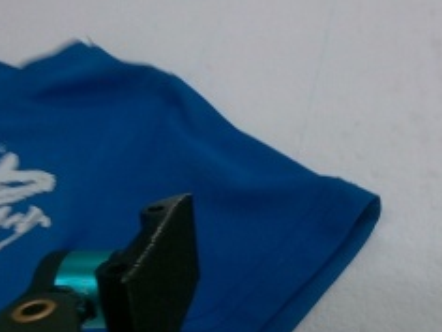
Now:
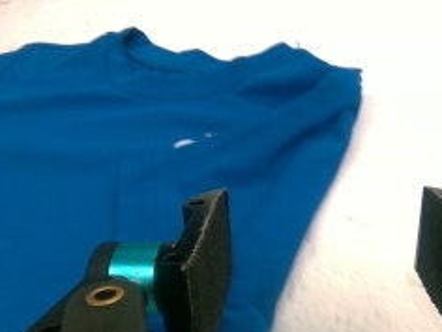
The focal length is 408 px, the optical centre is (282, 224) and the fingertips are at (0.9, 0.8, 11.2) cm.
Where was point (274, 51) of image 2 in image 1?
[70, 51]
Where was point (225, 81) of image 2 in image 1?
[20, 87]
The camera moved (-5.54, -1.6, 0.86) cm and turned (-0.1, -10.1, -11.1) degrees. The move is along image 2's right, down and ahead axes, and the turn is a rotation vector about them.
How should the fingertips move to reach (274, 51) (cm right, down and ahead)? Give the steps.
Match in image 1: (70, 51)
Lens distortion: small
Without the rotation = (70, 51) rotated by (0.1, 10.1, 11.1) degrees = (188, 33)
Parallax in x = 188 - 274 = -86 px
Pixels from centre = 188 - 282 = -94 px
Depth = (focal length * move right - pixels from centre * move ahead) / parallax = (408 * (-5.54) - (-94) * 0.86) / (-86) = (-2260.32 - (-80.84)) / (-86) = -2179.48 / (-86) = 25.3 cm
Right of the camera = (x - centre x) * depth / focal length = (274 - 282) * 25.3 / 408 = -0.5 cm
Down from the camera = (y - centre y) * depth / focal length = (51 - 224) * 25.3 / 408 = -10.7 cm
Offset = (right, down, depth) - fingertips = (-0.5, -10.7, 25.3) - (0.9, 0.8, 11.2) = (-1.4, -11.5, 14.1) cm
Between the fingers? no
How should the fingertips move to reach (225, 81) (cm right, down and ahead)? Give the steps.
Match in image 1: (20, 87)
Lens distortion: small
Without the rotation = (20, 87) rotated by (0.1, 10.1, 11.1) degrees = (139, 60)
Parallax in x = 139 - 225 = -86 px
Pixels from centre = 139 - 282 = -143 px
Depth = (focal length * move right - pixels from centre * move ahead) / parallax = (408 * (-5.54) - (-143) * 0.86) / (-86) = (-2260.32 - (-122.98)) / (-86) = -2137.34 / (-86) = 24.9 cm
Right of the camera = (x - centre x) * depth / focal length = (225 - 282) * 24.9 / 408 = -3.5 cm
Down from the camera = (y - centre y) * depth / focal length = (81 - 224) * 24.9 / 408 = -8.7 cm
Offset = (right, down, depth) - fingertips = (-3.5, -8.7, 24.9) - (0.9, 0.8, 11.2) = (-4.4, -9.5, 13.7) cm
Between the fingers? no
